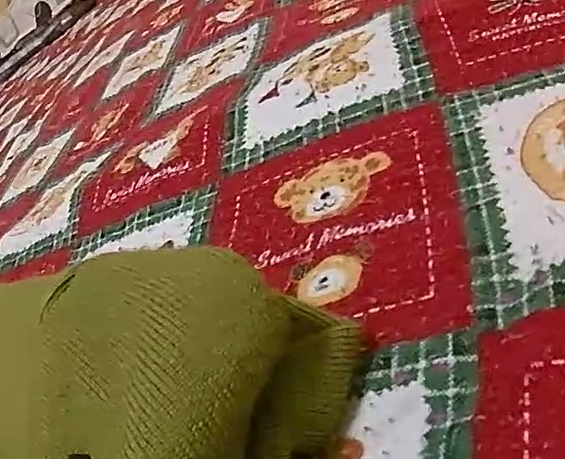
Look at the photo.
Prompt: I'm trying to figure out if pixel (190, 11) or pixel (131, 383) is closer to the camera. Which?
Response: pixel (131, 383)

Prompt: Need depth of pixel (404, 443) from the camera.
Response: 105 mm

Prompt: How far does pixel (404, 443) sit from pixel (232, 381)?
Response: 41 mm

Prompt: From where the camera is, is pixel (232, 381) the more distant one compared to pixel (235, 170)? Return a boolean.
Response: false

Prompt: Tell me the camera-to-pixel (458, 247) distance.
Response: 133 mm

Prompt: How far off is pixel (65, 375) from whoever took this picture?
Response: 105 mm

